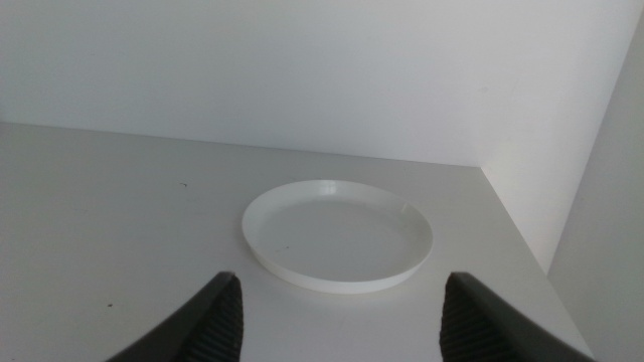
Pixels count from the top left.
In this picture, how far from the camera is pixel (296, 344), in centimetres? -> 32.3 centimetres
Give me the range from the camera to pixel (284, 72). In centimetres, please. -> 61.4 centimetres
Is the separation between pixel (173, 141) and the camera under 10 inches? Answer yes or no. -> no
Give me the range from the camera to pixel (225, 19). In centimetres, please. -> 58.9 centimetres
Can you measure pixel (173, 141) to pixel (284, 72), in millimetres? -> 194 millimetres
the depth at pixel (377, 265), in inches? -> 16.4 inches
